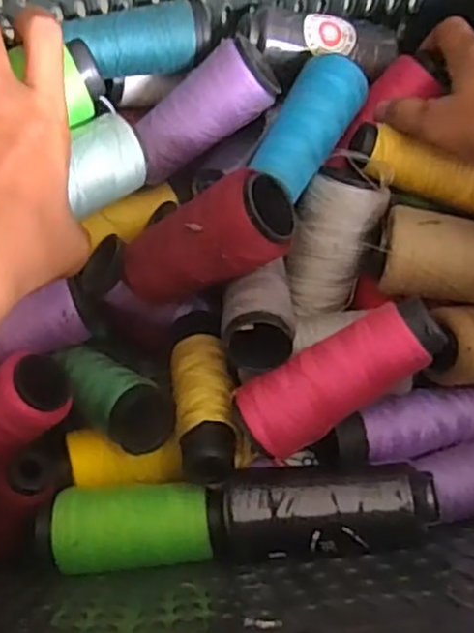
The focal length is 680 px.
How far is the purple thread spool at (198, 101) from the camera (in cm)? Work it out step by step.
Edges: (145, 183), (276, 80)
Physical span ≈ 11.0 cm
Apparent span = sqrt((276 - 145)^2 + (183 - 80)^2) = 167 px
Depth = focal length * physical span / apparent span = 680 * 11.0 / 167 = 44.8 cm
